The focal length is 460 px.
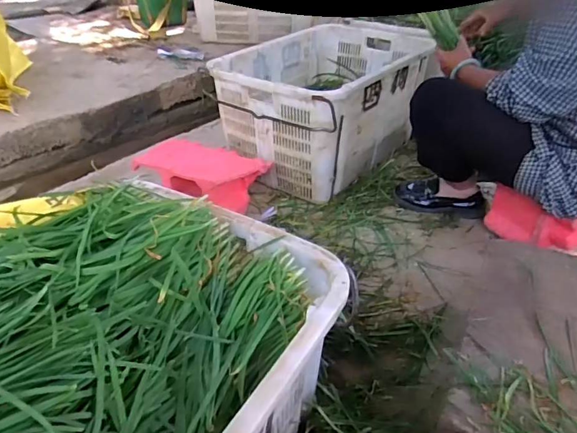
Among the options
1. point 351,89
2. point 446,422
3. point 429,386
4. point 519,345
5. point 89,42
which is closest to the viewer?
point 446,422

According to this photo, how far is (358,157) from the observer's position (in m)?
1.39

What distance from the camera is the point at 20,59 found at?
2.01 m

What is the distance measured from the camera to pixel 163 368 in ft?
1.71

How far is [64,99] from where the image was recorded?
1.81 meters

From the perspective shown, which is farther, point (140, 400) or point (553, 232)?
point (553, 232)

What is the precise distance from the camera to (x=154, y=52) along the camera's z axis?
2.22m

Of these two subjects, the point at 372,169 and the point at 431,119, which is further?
the point at 372,169

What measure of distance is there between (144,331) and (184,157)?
891 mm

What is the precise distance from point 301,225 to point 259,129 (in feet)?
0.98

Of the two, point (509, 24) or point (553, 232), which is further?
point (509, 24)

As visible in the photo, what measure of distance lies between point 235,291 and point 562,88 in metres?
0.72

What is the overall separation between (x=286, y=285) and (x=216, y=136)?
4.183 feet

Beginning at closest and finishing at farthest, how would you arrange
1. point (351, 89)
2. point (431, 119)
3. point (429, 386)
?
point (429, 386) → point (431, 119) → point (351, 89)

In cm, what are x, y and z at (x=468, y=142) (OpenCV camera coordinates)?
(40.2, -16.6, 103.1)

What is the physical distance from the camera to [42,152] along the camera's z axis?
167.5 cm

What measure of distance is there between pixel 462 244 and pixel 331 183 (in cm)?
39.1

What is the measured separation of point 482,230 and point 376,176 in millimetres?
340

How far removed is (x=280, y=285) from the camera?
23.84 inches

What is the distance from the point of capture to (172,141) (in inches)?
58.98

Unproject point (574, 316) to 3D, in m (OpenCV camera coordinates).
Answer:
(0.444, 0.156, 0.720)

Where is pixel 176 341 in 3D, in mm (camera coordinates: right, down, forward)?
(-138, 153, 559)

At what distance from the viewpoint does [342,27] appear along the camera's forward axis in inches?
64.61
